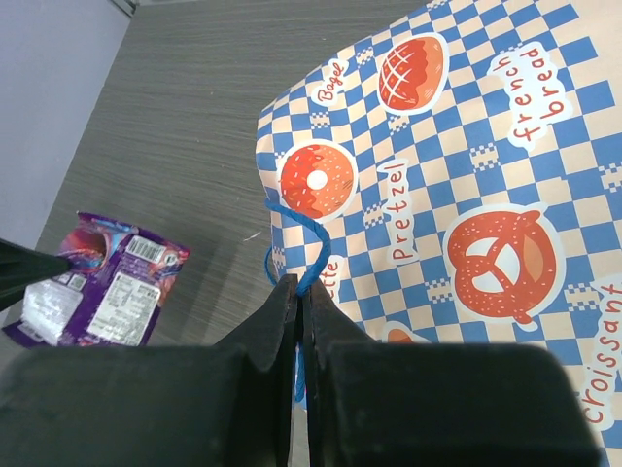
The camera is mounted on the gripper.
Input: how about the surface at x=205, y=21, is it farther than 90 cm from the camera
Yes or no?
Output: No.
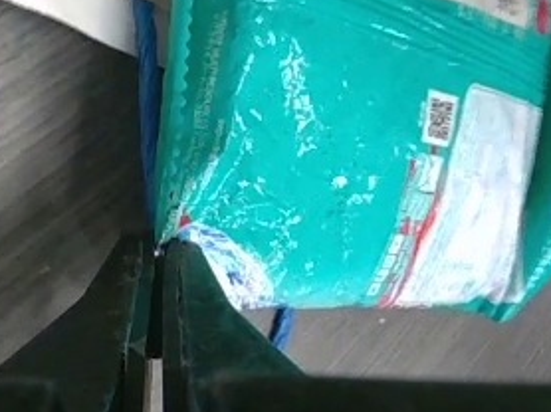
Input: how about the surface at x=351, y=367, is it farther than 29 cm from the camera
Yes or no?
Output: No.
